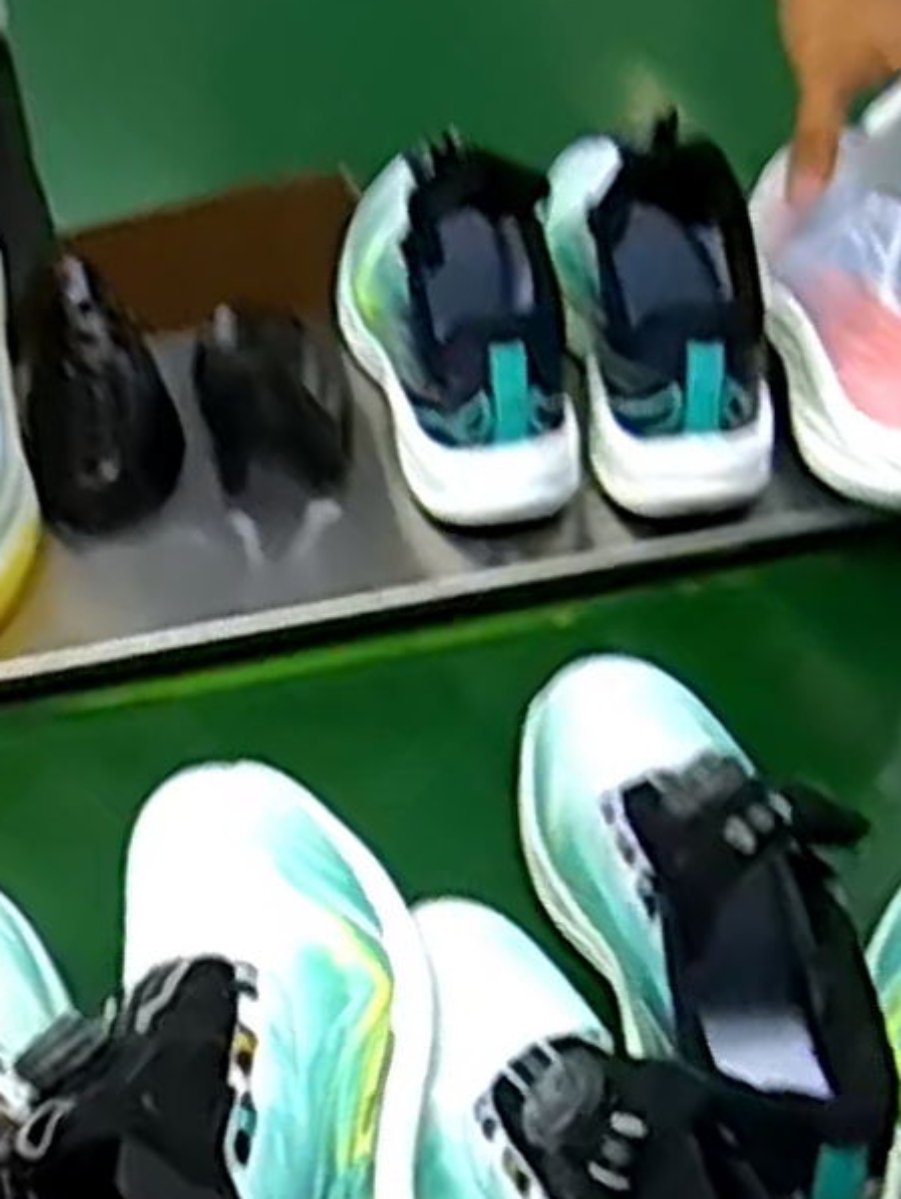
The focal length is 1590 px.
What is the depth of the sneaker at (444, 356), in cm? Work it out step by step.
Edges: (427, 143), (477, 529)
Real size parallel to the image plane ≈ 19.5 cm
Size in the image = √((477 - 427)² + (529 - 143)²) = 389 px
Distance from the camera = focal length · real size / size in the image = 1590 · 19.5 / 389 = 79.7 cm
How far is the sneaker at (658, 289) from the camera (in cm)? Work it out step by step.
Edges: (658, 118), (731, 510)
Real size parallel to the image plane ≈ 19.2 cm
Size in the image = √((731 - 658)² + (510 - 118)²) = 399 px
Distance from the camera = focal length · real size / size in the image = 1590 · 19.2 / 399 = 76.5 cm
